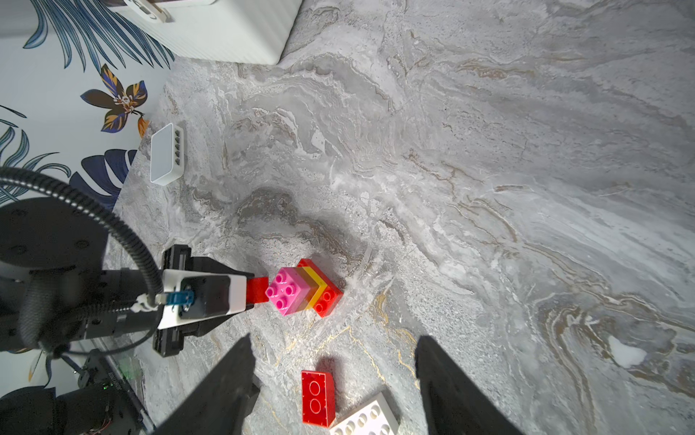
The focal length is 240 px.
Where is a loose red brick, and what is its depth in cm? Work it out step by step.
Location: (317, 397)
Opposite edges: (302, 399), (334, 398)
Apparent size = √((334 − 302)² + (399 − 398)²) = 32 px
Physical size ≈ 3.7 cm
Distance = focal length × physical size ÷ apparent size = 240 × 3.7 ÷ 32 = 27.8 cm
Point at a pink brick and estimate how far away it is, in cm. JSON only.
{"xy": [287, 290], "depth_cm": 23.8}
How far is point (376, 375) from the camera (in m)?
0.264
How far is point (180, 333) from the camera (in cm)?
24.9
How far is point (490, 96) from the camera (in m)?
0.267
